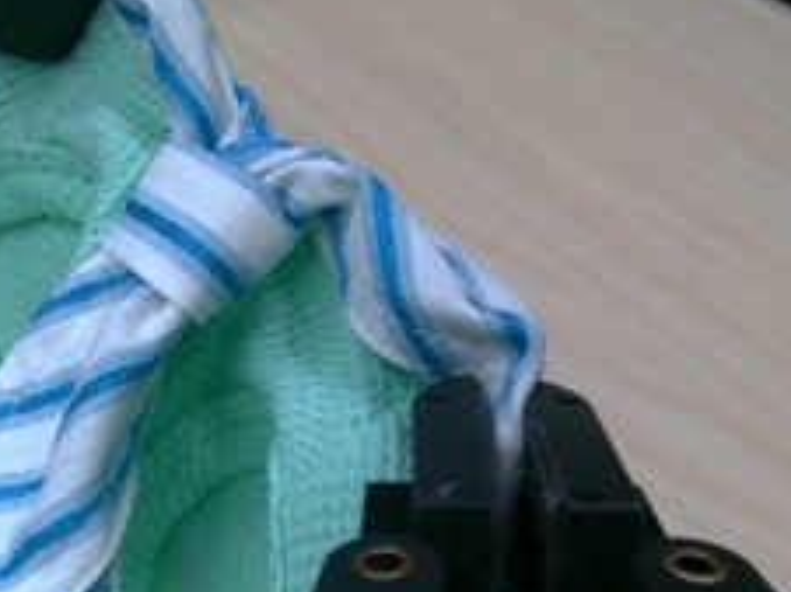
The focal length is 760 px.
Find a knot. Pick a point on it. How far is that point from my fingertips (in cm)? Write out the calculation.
Where the fingertips would meet: pixel (478, 443), depth ≈ 11.2 cm
Knot: pixel (201, 236), depth ≈ 8.5 cm
Ahead = object depth − fingertip depth = 8.5 − 11.2 = -2.7 cm
Right of the fingertips ≈ -3.3 cm
Down from the fingertips ≈ -2.5 cm
Straight-line distance = √(ahead² + right² + down²) = √((-2.7)² + (-3.3)² + (-2.5)²) = 4.9 cm
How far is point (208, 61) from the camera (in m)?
0.090
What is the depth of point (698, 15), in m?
0.336
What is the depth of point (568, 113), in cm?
28.0
